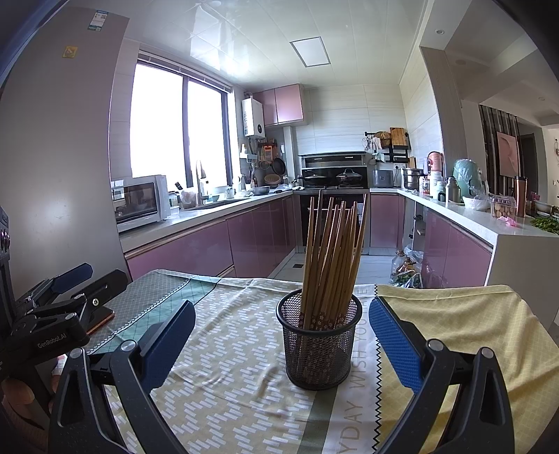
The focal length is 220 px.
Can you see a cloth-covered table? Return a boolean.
true
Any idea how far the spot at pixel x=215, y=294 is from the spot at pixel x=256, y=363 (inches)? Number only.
8.8
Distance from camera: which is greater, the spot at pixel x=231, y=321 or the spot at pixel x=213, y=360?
spot at pixel x=231, y=321
